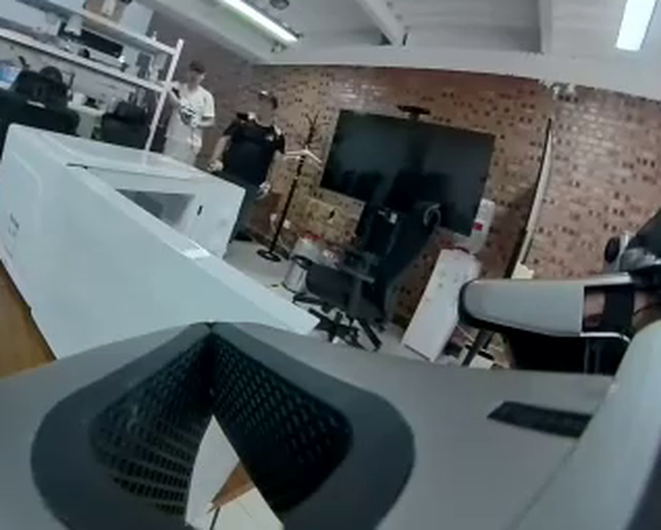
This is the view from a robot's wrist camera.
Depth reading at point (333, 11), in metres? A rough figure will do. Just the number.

2.9

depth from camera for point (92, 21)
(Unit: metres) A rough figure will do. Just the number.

1.6

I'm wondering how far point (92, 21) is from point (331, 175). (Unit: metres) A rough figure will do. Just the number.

2.6

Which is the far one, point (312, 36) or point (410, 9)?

point (312, 36)

